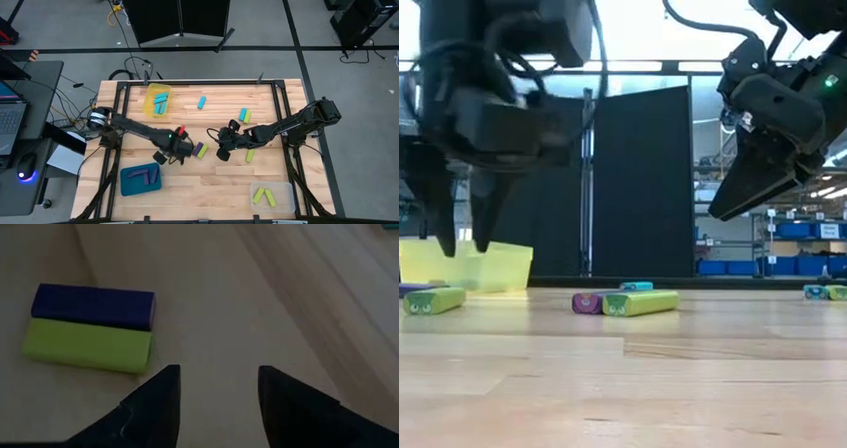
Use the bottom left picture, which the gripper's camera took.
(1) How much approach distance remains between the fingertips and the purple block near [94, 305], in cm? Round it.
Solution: 9 cm.
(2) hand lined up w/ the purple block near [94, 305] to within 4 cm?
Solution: No.
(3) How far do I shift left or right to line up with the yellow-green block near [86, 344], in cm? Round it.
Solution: Left by 7 cm.
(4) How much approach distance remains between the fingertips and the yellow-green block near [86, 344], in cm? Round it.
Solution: 7 cm.
